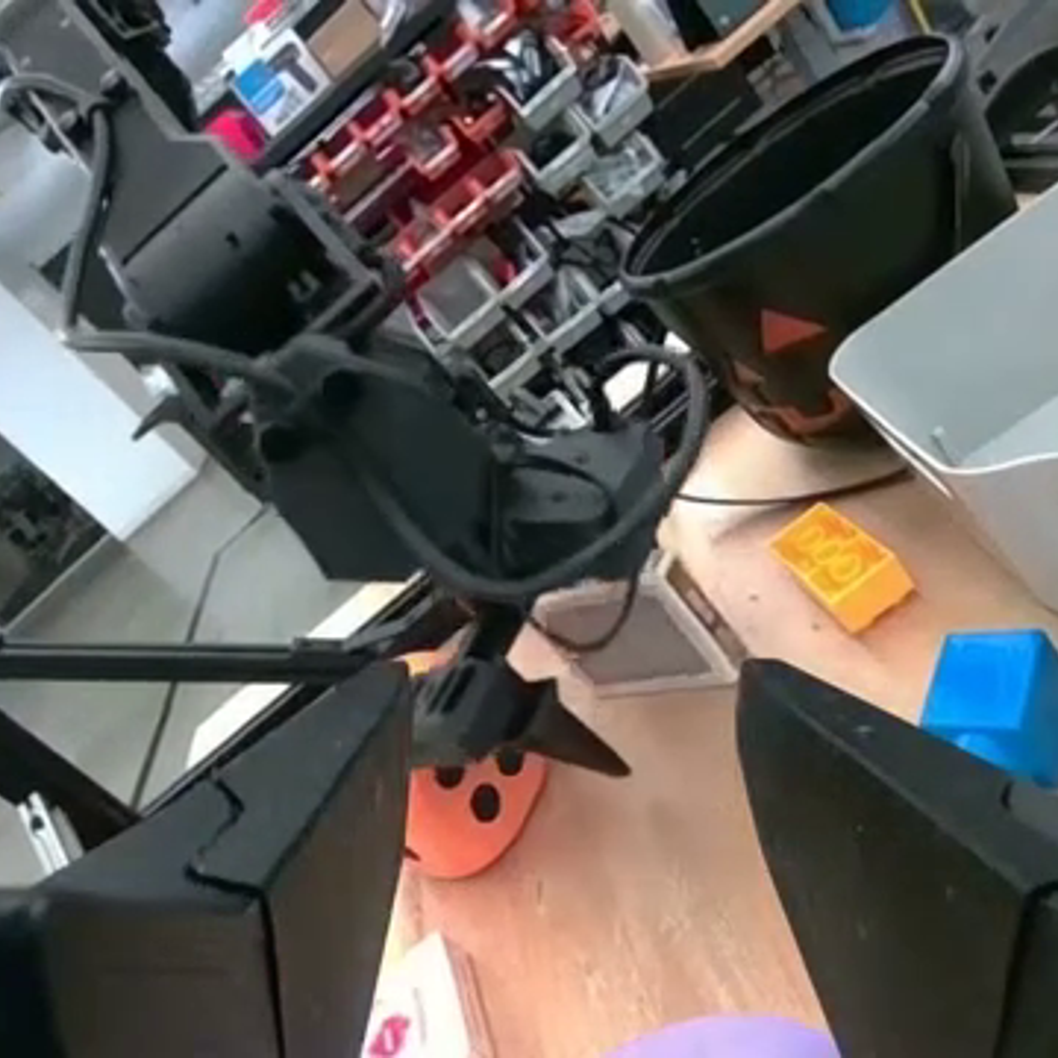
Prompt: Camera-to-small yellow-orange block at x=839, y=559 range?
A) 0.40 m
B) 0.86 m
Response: A)

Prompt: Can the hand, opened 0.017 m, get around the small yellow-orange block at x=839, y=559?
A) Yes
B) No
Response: B)

